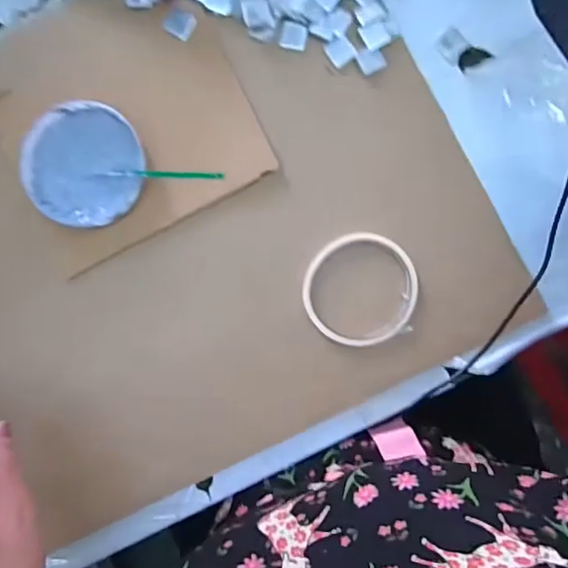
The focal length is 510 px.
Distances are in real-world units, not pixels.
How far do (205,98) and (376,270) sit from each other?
0.201 meters

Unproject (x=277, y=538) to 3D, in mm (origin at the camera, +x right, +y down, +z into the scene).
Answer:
(-4, 129, 254)

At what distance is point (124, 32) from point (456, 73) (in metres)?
0.274

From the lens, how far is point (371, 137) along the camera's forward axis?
17.26 inches

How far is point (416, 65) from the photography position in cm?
42.7

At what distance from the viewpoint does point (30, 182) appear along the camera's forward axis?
1.370ft

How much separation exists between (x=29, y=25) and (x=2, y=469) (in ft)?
1.192

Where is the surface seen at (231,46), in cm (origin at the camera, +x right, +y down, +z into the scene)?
(-4.5, -19.6, 42.9)

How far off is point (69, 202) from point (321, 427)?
0.283 meters

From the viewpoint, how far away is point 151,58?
0.426 m

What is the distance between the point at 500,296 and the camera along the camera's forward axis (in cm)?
42.1

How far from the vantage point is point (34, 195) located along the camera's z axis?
41.8 cm

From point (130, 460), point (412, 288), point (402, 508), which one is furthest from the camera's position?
point (130, 460)

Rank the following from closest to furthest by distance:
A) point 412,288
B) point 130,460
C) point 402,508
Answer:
1. point 402,508
2. point 412,288
3. point 130,460

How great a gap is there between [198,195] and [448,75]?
22.5 centimetres

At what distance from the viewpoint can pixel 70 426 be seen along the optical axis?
1.470 feet

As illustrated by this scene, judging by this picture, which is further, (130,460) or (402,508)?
(130,460)

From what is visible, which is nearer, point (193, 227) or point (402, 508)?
point (402, 508)

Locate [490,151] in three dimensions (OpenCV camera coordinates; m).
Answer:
(0.162, -0.104, 0.424)

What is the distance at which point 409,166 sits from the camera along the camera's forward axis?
439 millimetres

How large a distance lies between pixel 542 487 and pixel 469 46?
0.334 meters

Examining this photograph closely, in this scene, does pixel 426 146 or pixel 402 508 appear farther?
pixel 426 146

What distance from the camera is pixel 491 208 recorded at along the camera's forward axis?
1.385ft
